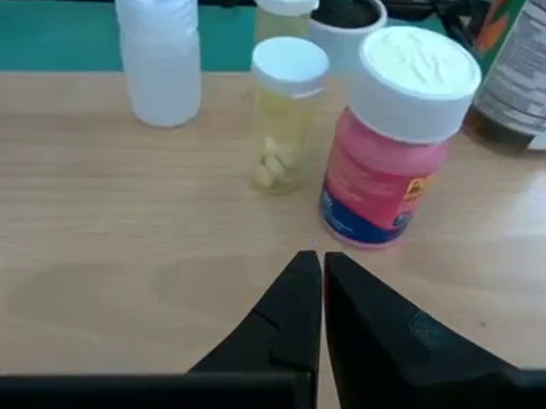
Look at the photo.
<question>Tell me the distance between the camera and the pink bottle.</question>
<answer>13.6 cm</answer>
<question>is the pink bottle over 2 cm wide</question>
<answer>yes</answer>
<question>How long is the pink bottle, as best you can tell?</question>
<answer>8.2 cm</answer>
